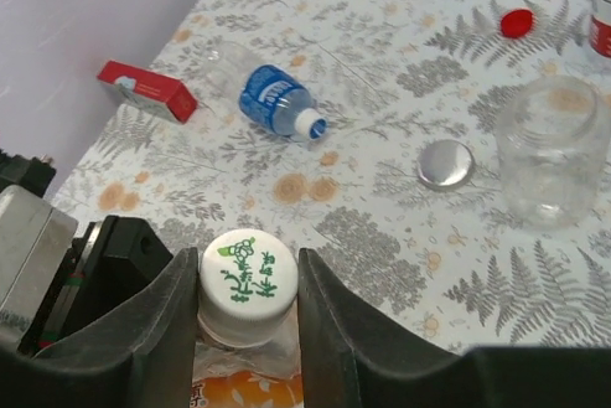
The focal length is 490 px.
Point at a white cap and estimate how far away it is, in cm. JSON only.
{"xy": [249, 268], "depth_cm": 12.6}
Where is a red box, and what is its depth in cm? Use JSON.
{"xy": [161, 94], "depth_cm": 66.9}
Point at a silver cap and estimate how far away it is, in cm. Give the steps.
Position in the image: (445, 163)
Edge pixels: (418, 165), (474, 165)
Span in the image = 474 − 418 = 56 px
Physical span ≈ 5.1 cm
Distance = focal length × physical span / span in the image = 490 × 5.1 / 56 = 44.6 cm
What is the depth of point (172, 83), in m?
0.669
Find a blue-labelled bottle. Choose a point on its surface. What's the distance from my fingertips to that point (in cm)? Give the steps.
Where the fingertips would meet: pixel (250, 261), depth ≈ 14.9 cm
Blue-labelled bottle: pixel (274, 99), depth ≈ 54.5 cm
Ahead = object depth − fingertip depth = 54.5 − 14.9 = 39.6 cm
Right of the fingertips ≈ 2.4 cm
Down from the fingertips ≈ -13.0 cm
Straight-line distance = √(ahead² + right² + down²) = √(39.6² + 2.4² + (-13.0)²) = 41.7 cm
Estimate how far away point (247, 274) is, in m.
0.123
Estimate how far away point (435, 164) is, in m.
0.475
